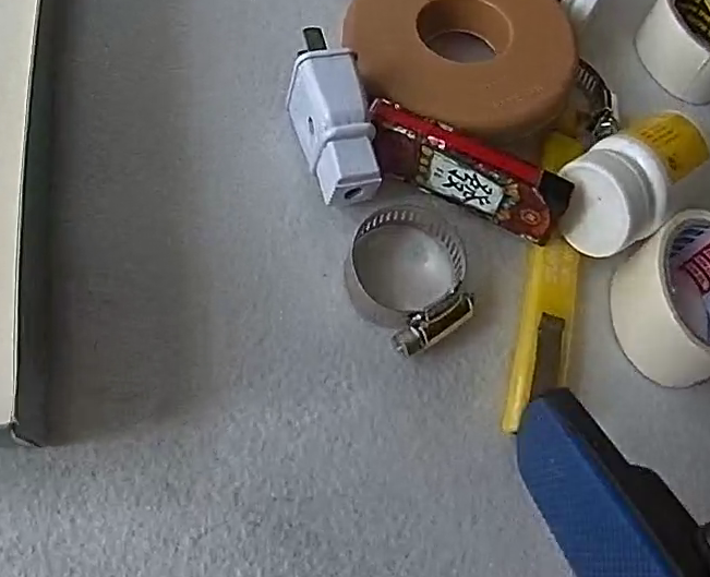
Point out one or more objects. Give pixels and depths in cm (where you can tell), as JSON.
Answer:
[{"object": "red case", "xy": [470, 187], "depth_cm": 20.2}, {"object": "white plug", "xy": [331, 127], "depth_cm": 18.5}, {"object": "tan ring", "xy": [465, 50]}, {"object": "yellow cutter", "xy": [543, 323], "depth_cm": 19.8}, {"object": "hose clamp", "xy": [410, 274], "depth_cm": 20.3}]

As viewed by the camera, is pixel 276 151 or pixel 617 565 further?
pixel 276 151

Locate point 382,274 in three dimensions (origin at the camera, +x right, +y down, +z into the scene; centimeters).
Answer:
(0.8, -0.4, 20.1)

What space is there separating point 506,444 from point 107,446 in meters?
0.112

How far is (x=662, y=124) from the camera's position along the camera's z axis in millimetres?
207

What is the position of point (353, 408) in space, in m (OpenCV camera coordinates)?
(0.000, 0.033, 0.185)

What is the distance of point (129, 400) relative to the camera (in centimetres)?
17.1

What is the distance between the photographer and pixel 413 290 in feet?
0.662

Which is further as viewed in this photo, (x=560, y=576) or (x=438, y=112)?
(x=438, y=112)

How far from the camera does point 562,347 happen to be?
0.647 feet

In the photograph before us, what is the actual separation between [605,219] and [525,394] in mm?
58

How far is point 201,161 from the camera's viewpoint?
7.93 inches

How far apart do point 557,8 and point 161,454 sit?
202 millimetres

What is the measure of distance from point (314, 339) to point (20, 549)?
0.099 m

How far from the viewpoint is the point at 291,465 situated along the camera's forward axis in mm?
175

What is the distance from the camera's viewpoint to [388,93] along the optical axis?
0.674ft

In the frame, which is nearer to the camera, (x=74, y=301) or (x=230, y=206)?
(x=74, y=301)

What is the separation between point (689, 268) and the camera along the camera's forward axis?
0.223m
